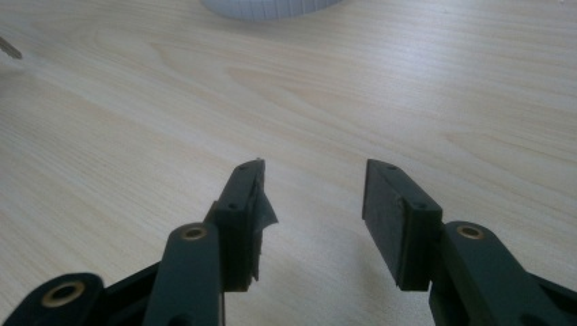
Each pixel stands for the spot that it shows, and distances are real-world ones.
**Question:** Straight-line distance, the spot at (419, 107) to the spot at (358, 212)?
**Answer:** Best guess: 7.5 centimetres.

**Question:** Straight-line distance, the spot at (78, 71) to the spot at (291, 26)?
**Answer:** Best guess: 17.1 centimetres.

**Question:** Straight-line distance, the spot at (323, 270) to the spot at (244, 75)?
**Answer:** Best guess: 13.9 centimetres.

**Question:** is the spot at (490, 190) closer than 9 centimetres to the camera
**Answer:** no

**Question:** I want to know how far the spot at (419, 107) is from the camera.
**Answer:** 16.7 centimetres, roughly.

